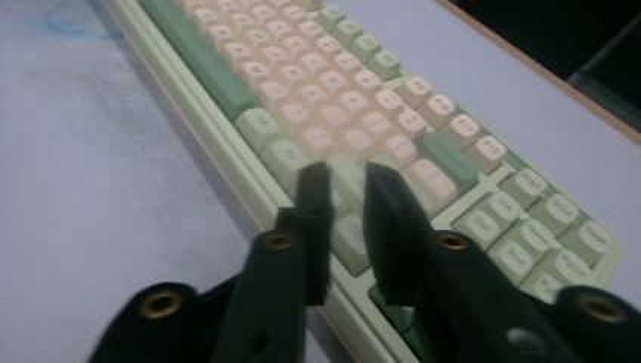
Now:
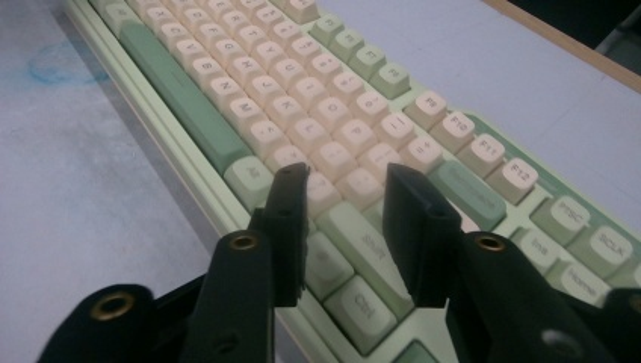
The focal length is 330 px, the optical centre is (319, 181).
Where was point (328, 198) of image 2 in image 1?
[327, 149]
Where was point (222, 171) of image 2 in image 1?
[233, 118]
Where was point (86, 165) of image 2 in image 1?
[101, 107]
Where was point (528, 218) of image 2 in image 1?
[496, 186]
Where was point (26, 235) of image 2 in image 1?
[42, 157]
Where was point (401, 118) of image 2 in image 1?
[393, 94]
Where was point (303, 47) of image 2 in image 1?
[308, 29]
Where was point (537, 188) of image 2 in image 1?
[505, 164]
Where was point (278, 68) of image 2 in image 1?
[286, 43]
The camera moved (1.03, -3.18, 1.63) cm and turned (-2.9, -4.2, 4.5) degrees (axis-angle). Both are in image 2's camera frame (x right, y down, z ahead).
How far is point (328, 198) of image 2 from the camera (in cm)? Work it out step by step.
Match in image 1: (327, 149)
Lens distortion: small
With the camera's turn undone = (327, 149) rotated by (2.9, 4.2, -4.5) degrees = (348, 130)
Shift in y = 130 − 198 = -68 px
Pixels from centre = 130 − 181 = -51 px
Depth = (focal length × move down − pixels from centre × move ahead) / shift = (330 × (-3.18) − (-51) × 1.63) / (-68) = (-1049.4 − (-83.13)) / (-68) = -966.27 / (-68) = 14.2 cm
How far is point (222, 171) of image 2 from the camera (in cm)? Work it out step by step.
Match in image 1: (233, 118)
Lens distortion: small
With the camera's turn undone = (233, 118) rotated by (2.9, 4.2, -4.5) degrees = (252, 108)
Shift in y = 108 − 171 = -63 px
Pixels from centre = 108 − 181 = -73 px
Depth = (focal length × move down − pixels from centre × move ahead) / shift = (330 × (-3.18) − (-73) × 1.63) / (-63) = (-1049.4 − (-118.99)) / (-63) = -930.41 / (-63) = 14.8 cm
